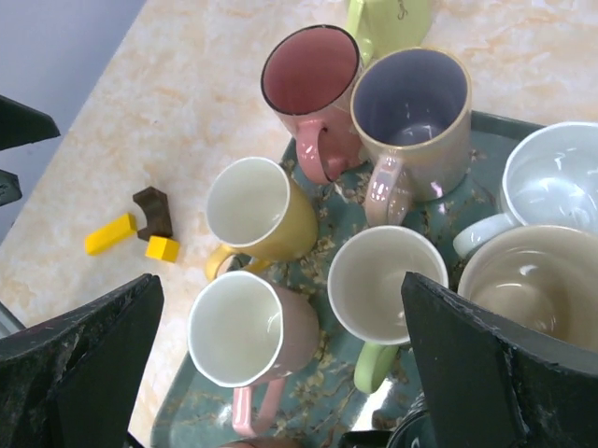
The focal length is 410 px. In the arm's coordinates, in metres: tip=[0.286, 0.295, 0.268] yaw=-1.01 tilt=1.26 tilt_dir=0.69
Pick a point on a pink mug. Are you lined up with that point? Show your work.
Pink mug: at (313, 64)
Going straight down, the gripper lands at: (362, 328)
Gap right in the image ≈ -0.031 m
Gap up in the image ≈ 0.237 m
Image right, in the arm's axes = (cos(yaw), sin(yaw)) = (cos(-1.01), sin(-1.01)) = (0.532, -0.847)
Image up, in the arm's axes = (-sin(yaw), cos(yaw)) = (0.847, 0.532)
Move = gap right × image right + gap up × image up = -0.031 × (0.532, -0.847) + 0.237 × (0.847, 0.532) = (0.184, 0.152) m
Target = tip + move = (0.286, 0.295) + (0.184, 0.152) = (0.470, 0.447) m
Length of the move = √(0.184² + 0.152²) = 0.239 m
Lined up (within 0.02 m)? 0.239 ≥ 0.02, so no
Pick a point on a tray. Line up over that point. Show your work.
Tray: at (326, 410)
Going straight down, the gripper lands at: (362, 328)
Gap right in the image ≈ -0.059 m
Gap up in the image ≈ -0.058 m
Image right, in the arm's axes = (cos(yaw), sin(yaw)) = (cos(-1.01), sin(-1.01)) = (0.532, -0.847)
Image up, in the arm's axes = (-sin(yaw), cos(yaw)) = (0.847, 0.532)
Move = gap right × image right + gap up × image up = -0.059 × (0.532, -0.847) + (-0.058) × (0.847, 0.532) = (-0.081, 0.019) m
Target = tip + move = (0.286, 0.295) + (-0.081, 0.019) = (0.205, 0.314) m
Length of the move = √((-0.081)² + 0.019²) = 0.083 m
Lined up to begin with (within 0.02 m)? 0.083 ≥ 0.02, so no
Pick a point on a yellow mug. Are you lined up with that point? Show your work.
Yellow mug: at (261, 212)
Going straight down, the gripper lands at: (362, 328)
Gap right in the image ≈ -0.107 m
Gap up in the image ≈ 0.125 m
Image right, in the arm's axes = (cos(yaw), sin(yaw)) = (cos(-1.01), sin(-1.01)) = (0.532, -0.847)
Image up, in the arm's axes = (-sin(yaw), cos(yaw)) = (0.847, 0.532)
Move = gap right × image right + gap up × image up = -0.107 × (0.532, -0.847) + 0.125 × (0.847, 0.532) = (0.049, 0.157) m
Target = tip + move = (0.286, 0.295) + (0.049, 0.157) = (0.335, 0.452) m
Length of the move = √(0.049² + 0.157²) = 0.164 m
Lined up (within 0.02 m)? 0.164 ≥ 0.02, so no
